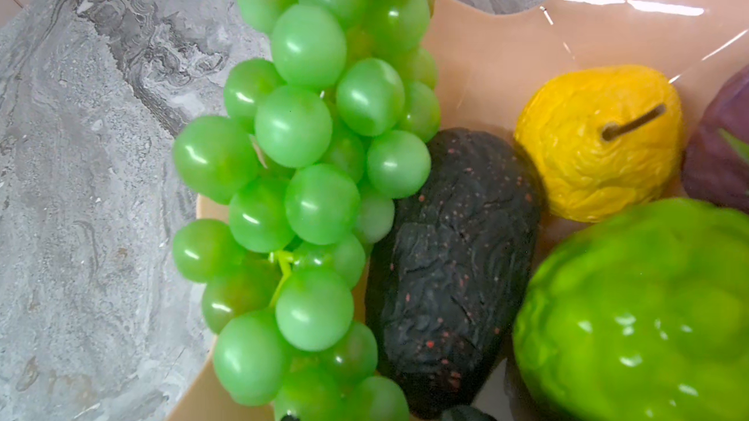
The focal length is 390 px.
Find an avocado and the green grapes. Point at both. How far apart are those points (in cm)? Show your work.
Avocado: pixel (451, 270), depth ≈ 11.0 cm
Green grapes: pixel (313, 156), depth ≈ 9.2 cm
Offset across the image ≈ 4.6 cm
Depth offset = 11.0 − 9.2 = 1.8 cm
Total distance = √(offset across the image² + depth offset²) = √(4.6² + 1.8²) = 4.9 cm
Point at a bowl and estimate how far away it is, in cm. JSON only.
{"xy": [617, 26], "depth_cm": 14.5}
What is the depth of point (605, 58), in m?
0.150
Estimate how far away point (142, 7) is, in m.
0.352
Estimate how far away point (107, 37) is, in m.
0.347
